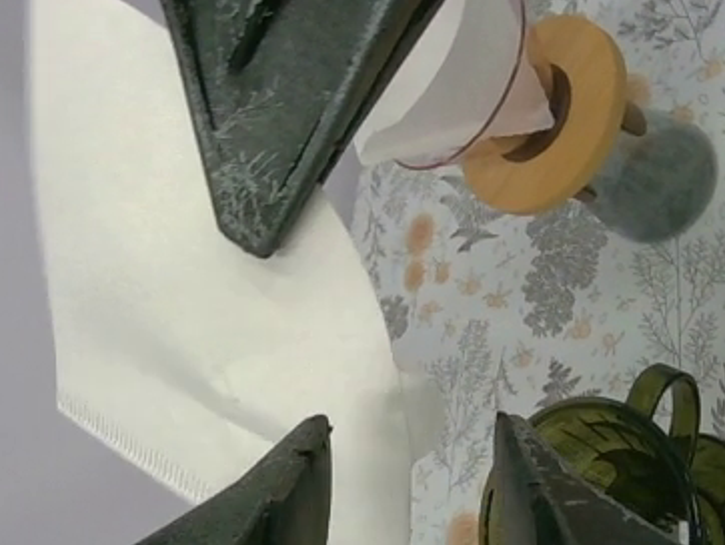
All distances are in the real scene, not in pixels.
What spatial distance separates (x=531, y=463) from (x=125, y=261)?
0.358ft

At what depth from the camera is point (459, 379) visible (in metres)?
0.666

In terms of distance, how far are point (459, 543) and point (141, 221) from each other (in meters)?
0.515

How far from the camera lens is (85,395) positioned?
0.207 m

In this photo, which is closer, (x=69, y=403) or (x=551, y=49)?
(x=69, y=403)

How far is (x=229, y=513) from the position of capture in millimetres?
95

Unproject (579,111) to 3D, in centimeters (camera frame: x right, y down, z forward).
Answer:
(12.1, -9.0, 43.7)

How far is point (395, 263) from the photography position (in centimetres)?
77.7

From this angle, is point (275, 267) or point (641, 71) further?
point (641, 71)

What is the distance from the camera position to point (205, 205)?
0.170 metres

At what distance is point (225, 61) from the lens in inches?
6.11

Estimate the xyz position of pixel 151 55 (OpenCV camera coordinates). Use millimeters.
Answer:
(-42, -44, 165)

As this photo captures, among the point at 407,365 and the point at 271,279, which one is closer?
the point at 271,279

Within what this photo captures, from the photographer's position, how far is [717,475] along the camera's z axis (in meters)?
0.321

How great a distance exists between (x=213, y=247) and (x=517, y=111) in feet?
0.952

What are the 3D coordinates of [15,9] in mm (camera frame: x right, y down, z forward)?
(-288, -218, 691)

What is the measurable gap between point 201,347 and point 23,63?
1.961ft

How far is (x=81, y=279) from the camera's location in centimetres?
19.1

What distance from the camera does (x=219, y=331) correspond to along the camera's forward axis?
17.7 cm

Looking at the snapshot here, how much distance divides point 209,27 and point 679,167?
1.501 feet

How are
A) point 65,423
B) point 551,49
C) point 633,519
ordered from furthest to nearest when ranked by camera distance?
point 65,423
point 551,49
point 633,519

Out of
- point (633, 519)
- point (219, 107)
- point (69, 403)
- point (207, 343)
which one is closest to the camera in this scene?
point (633, 519)

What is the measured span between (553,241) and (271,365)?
47.8 centimetres
